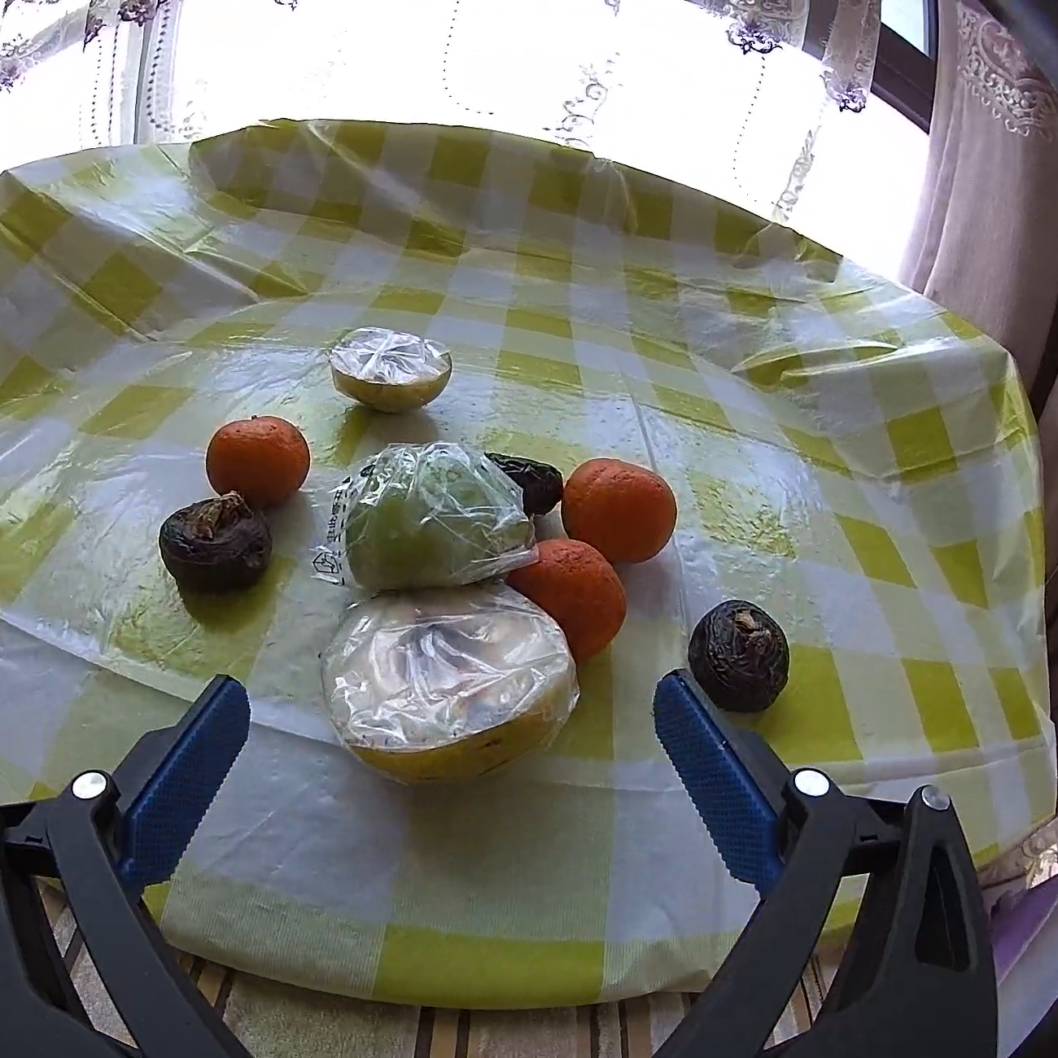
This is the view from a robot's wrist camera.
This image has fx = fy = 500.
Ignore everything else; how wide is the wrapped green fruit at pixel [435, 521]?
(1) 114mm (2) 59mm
2
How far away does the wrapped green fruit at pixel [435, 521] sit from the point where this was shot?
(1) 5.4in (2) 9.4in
1
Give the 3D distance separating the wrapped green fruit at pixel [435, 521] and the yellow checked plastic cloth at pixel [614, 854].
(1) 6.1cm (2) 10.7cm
2
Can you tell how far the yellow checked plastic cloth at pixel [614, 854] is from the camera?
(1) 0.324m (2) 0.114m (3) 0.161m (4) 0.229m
2
